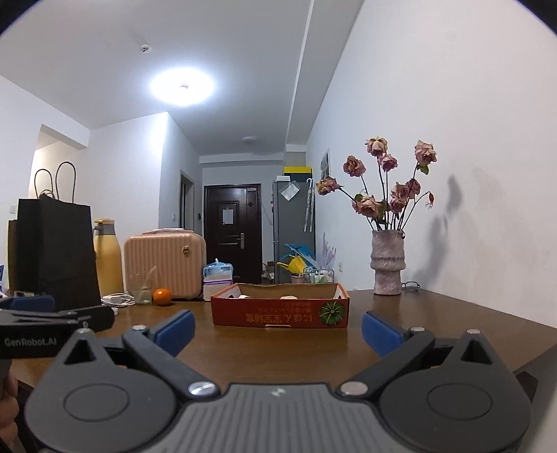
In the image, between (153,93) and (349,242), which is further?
(153,93)

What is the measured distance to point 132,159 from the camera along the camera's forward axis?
2.877 meters

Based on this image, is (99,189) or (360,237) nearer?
(360,237)

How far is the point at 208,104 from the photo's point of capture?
286.4 centimetres

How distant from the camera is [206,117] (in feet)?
10.602

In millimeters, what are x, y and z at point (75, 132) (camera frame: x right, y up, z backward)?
(-2887, 1673, -2498)

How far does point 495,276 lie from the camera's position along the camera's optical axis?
1.844ft

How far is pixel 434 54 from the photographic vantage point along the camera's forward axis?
0.648m

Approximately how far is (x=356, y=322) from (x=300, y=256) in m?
2.519

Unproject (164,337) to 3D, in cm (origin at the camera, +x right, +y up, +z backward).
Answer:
(-4.9, -3.6, -9.7)

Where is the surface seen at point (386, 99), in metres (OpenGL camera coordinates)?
(0.579, 0.834, -1.158)

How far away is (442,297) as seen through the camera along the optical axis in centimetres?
79.1

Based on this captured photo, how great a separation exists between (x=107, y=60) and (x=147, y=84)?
0.629m

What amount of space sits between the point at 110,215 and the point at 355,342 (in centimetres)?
342.3

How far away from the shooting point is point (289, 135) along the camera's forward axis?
372.5 centimetres

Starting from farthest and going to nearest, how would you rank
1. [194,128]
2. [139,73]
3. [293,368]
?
1. [194,128]
2. [139,73]
3. [293,368]

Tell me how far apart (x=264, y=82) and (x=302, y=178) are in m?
1.491

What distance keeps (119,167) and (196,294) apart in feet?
9.858

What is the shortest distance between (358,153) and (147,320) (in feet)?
5.523

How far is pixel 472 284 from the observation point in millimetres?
670

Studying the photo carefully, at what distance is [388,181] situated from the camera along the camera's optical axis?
4.214 ft

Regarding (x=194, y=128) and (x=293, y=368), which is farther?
(x=194, y=128)

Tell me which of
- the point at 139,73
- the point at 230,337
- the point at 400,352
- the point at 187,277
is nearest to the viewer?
the point at 400,352
